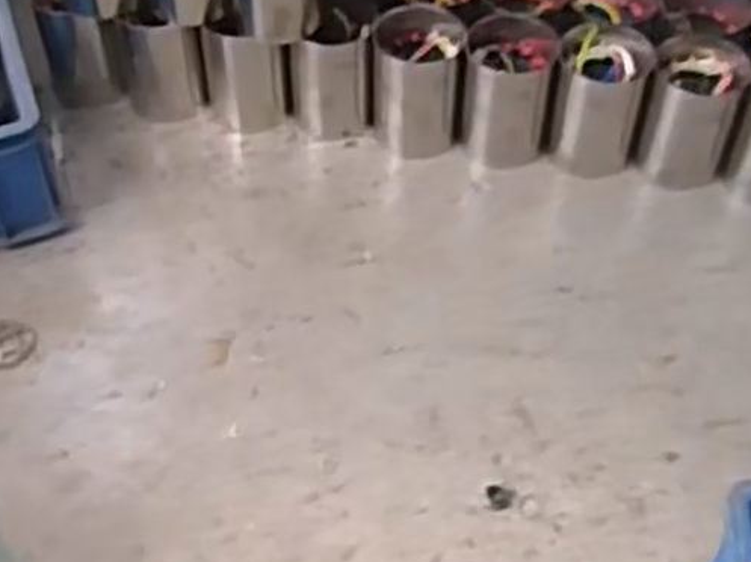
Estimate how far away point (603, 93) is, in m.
1.12
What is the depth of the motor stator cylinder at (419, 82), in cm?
118.6
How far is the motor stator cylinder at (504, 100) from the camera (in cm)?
117.5
